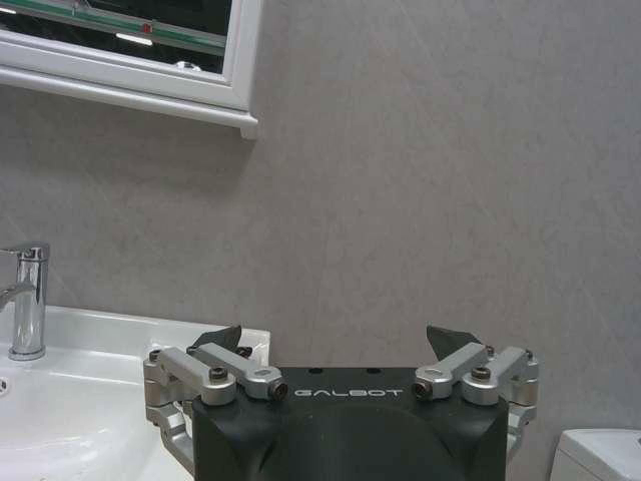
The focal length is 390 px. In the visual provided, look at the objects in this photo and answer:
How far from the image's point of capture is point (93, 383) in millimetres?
596

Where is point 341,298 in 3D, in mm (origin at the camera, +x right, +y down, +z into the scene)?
(51, 108, 765)

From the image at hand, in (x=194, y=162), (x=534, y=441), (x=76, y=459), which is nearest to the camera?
(x=76, y=459)

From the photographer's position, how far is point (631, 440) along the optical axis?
0.790 m

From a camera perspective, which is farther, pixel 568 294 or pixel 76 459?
pixel 568 294

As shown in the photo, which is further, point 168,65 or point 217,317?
point 217,317

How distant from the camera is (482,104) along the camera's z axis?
751 millimetres

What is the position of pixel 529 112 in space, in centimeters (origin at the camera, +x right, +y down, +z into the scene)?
(42.5, -26.0, 76.2)

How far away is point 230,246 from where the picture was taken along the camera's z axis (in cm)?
73.2

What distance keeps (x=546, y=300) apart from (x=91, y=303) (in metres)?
0.892

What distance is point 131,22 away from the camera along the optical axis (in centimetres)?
61.1

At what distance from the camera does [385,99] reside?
2.406ft

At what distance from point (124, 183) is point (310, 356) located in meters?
0.475

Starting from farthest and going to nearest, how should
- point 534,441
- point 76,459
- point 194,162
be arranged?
point 534,441, point 194,162, point 76,459

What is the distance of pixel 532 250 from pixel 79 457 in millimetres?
864

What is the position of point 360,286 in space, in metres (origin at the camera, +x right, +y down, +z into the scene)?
(0.088, 0.084, 0.765)

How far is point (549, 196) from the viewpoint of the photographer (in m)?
0.780

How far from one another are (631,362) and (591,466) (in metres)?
0.247

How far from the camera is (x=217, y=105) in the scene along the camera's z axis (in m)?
0.606

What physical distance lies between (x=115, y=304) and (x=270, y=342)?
0.296 m

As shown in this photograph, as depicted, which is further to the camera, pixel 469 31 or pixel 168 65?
pixel 469 31

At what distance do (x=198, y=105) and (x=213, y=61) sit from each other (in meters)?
0.087

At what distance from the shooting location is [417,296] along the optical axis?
775 millimetres
